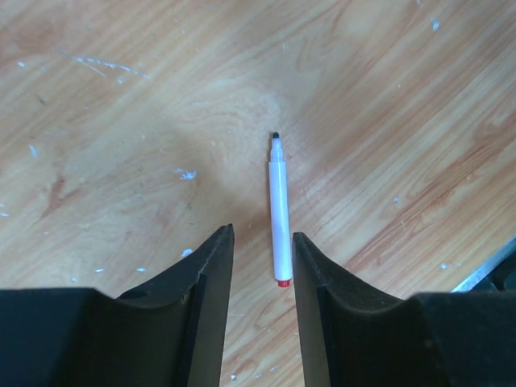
[INFO] the white pen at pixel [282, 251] sideways correction (inches; count right as positive): +0.5
[INFO] fingertip approach offset of the white pen (inches): 0.3
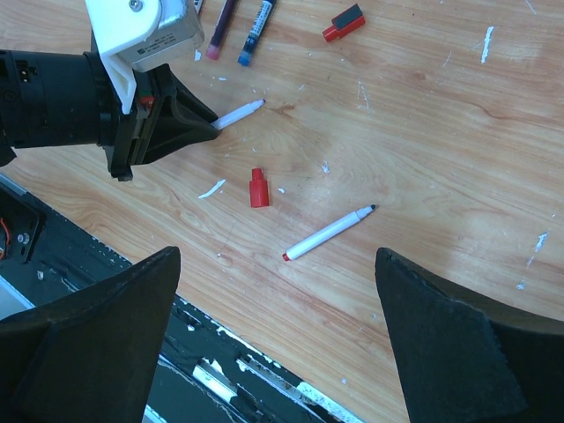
[INFO] the red cap at pixel [257, 185] sideways correction (inches; positive means right): -0.5
[INFO] fingertip approach offset of the white pen at pixel [353, 218] (inches): 3.4
